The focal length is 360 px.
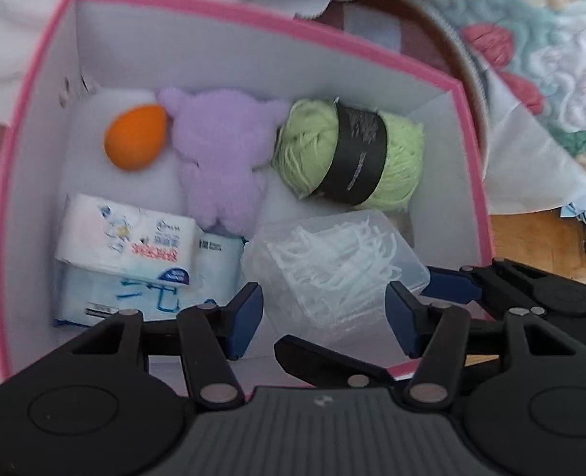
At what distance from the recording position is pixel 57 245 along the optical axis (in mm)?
172

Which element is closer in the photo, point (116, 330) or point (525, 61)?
point (116, 330)

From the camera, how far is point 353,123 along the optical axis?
230mm

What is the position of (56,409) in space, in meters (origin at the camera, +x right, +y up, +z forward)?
(-0.046, -0.034, 0.051)

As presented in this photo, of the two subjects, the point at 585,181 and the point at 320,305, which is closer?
the point at 320,305

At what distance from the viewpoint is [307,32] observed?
18.9 cm

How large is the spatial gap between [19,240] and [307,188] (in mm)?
185

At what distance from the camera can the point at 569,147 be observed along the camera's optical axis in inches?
9.85

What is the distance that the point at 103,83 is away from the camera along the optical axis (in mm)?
219

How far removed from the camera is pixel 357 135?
0.229 m

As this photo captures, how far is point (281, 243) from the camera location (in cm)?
15.8

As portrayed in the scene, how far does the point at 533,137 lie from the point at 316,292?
0.858 feet

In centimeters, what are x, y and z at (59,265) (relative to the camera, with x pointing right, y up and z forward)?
(-14.3, -2.0, 18.5)

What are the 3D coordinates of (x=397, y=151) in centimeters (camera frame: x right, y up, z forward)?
(7.5, 6.2, 24.4)

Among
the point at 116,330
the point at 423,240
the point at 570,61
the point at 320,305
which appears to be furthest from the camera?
the point at 423,240

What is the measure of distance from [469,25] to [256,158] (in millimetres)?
186

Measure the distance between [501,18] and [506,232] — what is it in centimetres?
33.9

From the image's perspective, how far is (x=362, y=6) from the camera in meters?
0.266

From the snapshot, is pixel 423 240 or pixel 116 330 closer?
pixel 116 330

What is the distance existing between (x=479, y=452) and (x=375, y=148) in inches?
8.53

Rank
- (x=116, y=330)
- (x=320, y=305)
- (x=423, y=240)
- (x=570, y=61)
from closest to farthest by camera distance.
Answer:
(x=116, y=330)
(x=320, y=305)
(x=570, y=61)
(x=423, y=240)

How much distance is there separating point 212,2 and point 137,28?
0.050 metres

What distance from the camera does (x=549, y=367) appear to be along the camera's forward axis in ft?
0.191
